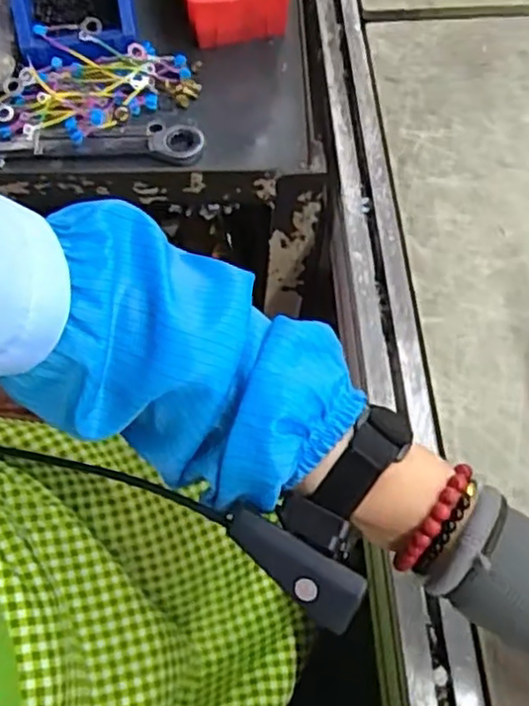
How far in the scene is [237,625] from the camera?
56.8cm

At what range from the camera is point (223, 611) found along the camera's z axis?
56.7cm

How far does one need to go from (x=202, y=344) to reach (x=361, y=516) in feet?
0.372

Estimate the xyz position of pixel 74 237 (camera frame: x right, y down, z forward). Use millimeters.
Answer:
(-91, -55, 325)

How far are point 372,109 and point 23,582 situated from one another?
18.49 inches

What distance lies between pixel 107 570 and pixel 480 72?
522 mm

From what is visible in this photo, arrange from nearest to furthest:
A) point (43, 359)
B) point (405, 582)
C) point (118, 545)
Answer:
point (43, 359) < point (405, 582) < point (118, 545)

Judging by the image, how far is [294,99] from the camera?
1.966 feet

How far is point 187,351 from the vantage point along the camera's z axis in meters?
0.324

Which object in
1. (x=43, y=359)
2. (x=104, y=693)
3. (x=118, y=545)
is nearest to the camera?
(x=43, y=359)

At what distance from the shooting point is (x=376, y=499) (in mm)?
341

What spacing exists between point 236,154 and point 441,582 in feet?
1.159

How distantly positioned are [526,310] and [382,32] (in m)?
0.318

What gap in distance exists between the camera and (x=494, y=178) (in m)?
0.580

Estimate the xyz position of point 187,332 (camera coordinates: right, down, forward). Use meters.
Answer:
(-0.037, -0.010, 0.325)

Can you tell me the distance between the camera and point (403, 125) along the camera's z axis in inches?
23.45

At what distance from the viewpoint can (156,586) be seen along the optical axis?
21.07 inches

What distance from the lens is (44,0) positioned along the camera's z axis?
0.588m

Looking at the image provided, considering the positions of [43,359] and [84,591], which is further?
[84,591]

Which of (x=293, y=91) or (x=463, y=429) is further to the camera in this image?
(x=293, y=91)

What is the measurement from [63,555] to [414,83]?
1.598ft

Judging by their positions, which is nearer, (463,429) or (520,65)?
(463,429)

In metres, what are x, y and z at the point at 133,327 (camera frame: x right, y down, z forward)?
(-0.065, -0.013, 0.339)
